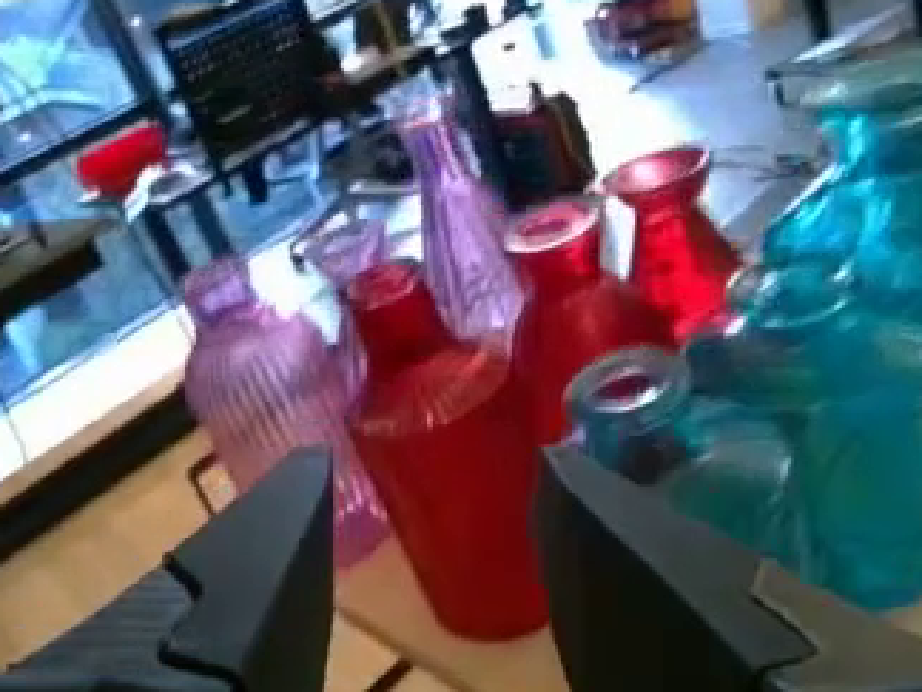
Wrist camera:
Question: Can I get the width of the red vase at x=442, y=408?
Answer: 5.2 cm.

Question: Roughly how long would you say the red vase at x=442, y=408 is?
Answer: 13.0 cm.

